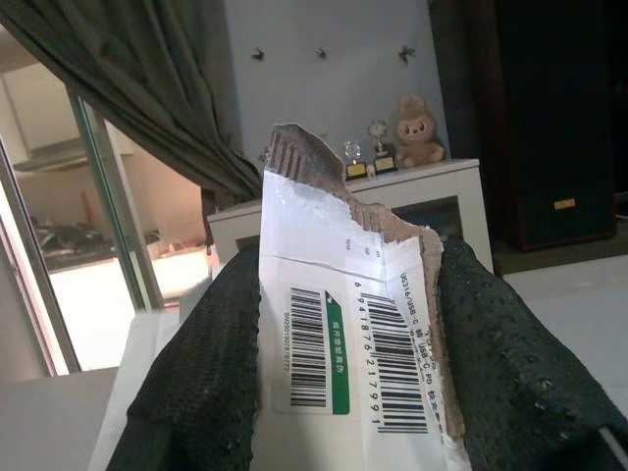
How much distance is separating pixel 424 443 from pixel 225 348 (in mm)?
43

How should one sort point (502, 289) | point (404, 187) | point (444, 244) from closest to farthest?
point (502, 289)
point (444, 244)
point (404, 187)

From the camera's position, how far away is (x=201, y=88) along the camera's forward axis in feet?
3.95

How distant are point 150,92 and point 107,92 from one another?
13.2 centimetres

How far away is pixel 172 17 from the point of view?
1.16 m

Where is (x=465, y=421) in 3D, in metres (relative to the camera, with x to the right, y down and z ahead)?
(0.028, 0.035, 0.075)

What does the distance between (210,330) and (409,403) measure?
4.3 cm

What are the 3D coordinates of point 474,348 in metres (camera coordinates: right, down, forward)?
(0.028, 0.020, 0.072)

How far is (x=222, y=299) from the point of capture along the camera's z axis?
0.253 ft

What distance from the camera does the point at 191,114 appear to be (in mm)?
1230

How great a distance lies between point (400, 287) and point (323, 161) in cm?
4.8

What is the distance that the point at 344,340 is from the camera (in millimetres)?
88

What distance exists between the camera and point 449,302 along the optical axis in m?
0.08

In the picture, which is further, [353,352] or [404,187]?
[404,187]

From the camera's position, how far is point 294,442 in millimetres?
73

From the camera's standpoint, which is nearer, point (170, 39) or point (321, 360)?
point (321, 360)

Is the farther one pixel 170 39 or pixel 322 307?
pixel 170 39

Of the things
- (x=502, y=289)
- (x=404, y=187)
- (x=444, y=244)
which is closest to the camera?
(x=502, y=289)

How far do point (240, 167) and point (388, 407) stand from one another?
50.23 inches

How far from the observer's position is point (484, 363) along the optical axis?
68mm

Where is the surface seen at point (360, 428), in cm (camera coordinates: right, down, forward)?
(0.8, 3.7, 7.7)

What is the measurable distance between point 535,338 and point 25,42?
1.57 m

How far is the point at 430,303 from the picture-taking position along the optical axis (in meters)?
0.09
